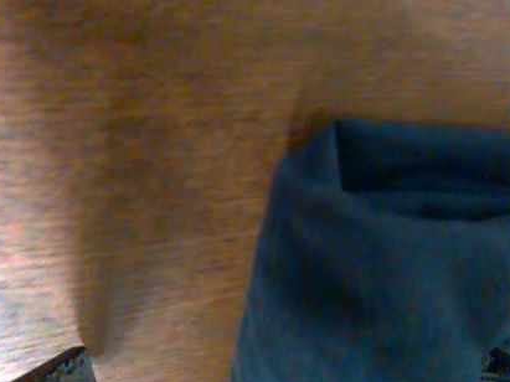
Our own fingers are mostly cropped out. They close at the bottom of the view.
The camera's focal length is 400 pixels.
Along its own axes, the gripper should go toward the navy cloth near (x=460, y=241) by 0.049 m to the right and 0.020 m up.
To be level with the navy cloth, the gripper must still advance 0.026 m.
